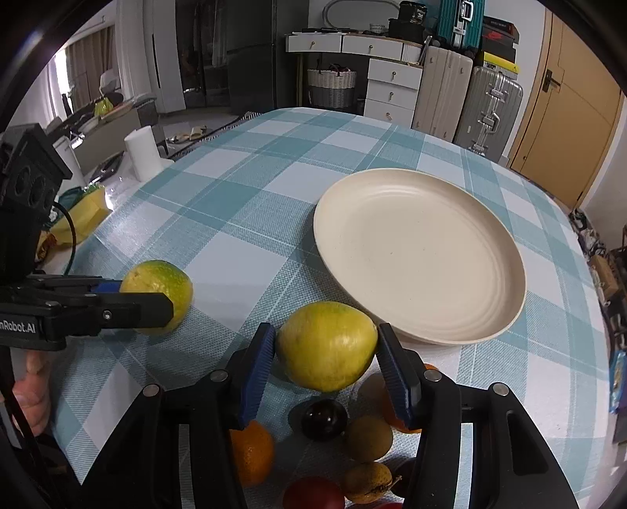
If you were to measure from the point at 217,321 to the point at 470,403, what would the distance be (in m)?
0.156

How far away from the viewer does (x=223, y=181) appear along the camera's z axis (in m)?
0.260

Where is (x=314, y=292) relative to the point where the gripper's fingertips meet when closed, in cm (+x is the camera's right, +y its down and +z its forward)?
(-0.8, -2.1, 4.3)

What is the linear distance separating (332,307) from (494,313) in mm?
138

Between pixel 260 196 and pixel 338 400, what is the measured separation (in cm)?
20.7

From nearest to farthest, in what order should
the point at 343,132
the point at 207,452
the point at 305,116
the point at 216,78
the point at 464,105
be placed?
the point at 207,452, the point at 343,132, the point at 305,116, the point at 464,105, the point at 216,78

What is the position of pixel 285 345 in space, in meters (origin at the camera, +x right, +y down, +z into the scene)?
(-0.018, 0.035, 0.108)

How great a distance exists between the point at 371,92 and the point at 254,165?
1.484 metres

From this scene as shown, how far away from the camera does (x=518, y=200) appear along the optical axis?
28.8 cm

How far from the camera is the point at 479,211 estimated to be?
21.3cm

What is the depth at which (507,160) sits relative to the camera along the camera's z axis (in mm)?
1455

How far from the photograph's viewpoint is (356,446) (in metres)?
0.092

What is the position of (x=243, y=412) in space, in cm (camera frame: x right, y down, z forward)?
(-2.7, 4.7, 6.7)

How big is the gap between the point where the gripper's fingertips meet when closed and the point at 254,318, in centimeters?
5.7

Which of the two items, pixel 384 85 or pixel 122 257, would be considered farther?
pixel 384 85

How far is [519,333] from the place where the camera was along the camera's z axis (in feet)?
0.502

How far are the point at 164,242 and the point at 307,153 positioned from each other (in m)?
0.219

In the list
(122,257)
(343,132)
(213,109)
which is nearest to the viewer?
(122,257)

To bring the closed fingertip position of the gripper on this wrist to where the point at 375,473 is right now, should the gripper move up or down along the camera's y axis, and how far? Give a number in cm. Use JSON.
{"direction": "down", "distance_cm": 6.3}

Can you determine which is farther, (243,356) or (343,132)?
(343,132)

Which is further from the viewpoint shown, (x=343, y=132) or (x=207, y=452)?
(x=343, y=132)

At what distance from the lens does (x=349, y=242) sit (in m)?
0.198

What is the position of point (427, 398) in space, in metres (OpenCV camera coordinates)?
(0.035, 0.044, 0.069)

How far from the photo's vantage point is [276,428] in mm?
115

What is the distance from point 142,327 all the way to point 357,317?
0.114 meters

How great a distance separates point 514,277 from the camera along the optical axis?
166 millimetres

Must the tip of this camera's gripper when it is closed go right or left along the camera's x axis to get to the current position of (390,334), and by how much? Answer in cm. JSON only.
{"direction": "right", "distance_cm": 3.0}
